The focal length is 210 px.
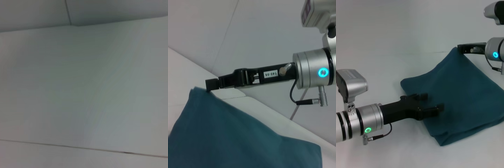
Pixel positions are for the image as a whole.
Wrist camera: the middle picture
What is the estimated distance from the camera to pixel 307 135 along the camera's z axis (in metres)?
0.68

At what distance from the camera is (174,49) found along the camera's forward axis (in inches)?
38.99

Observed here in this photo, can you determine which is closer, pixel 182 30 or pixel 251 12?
pixel 251 12

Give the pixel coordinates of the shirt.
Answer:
(227, 136)

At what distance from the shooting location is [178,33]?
977mm

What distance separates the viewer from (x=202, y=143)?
1.185ft

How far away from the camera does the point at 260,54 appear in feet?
2.65

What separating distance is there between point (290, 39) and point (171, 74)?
417 millimetres

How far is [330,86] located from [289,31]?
0.773ft

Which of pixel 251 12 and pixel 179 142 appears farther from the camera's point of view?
pixel 251 12

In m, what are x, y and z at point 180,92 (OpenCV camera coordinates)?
(-0.187, 0.023, 0.557)

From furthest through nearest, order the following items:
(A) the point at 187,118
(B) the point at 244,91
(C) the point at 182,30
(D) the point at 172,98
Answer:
(C) the point at 182,30, (B) the point at 244,91, (D) the point at 172,98, (A) the point at 187,118

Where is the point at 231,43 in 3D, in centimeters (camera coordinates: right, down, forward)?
(-8.4, -16.4, 86.4)

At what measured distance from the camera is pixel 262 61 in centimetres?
80.4

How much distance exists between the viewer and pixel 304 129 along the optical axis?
717 mm

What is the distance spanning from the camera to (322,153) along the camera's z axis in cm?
59.1

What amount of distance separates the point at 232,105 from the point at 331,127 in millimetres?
332

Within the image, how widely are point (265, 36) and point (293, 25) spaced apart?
110 millimetres
